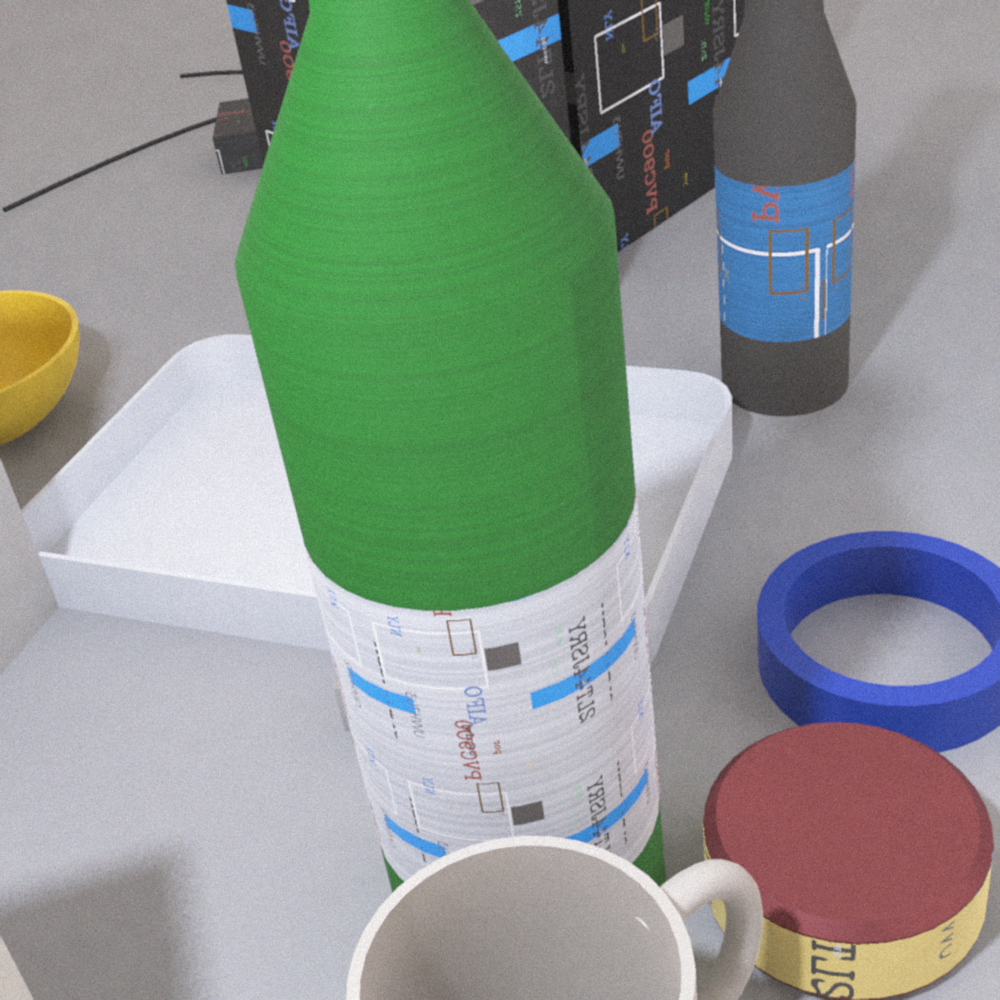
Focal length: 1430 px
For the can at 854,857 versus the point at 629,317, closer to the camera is the can at 854,857.
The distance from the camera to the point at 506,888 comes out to 36.5 cm.
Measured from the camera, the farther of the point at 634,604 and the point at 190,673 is the point at 190,673.
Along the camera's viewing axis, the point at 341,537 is 33.8 cm out.
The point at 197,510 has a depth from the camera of 65.4 cm.
